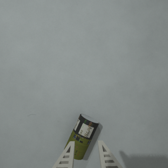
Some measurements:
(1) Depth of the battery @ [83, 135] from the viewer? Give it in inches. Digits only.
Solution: 9.4
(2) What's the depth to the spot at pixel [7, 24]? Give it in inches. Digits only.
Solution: 9.3
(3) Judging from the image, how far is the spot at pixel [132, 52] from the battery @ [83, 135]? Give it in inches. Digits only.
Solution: 6.1
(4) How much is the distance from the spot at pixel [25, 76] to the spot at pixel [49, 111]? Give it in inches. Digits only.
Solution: 2.6
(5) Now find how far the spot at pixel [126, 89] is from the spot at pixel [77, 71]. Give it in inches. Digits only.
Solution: 3.5
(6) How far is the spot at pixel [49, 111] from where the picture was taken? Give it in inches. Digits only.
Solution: 10.2
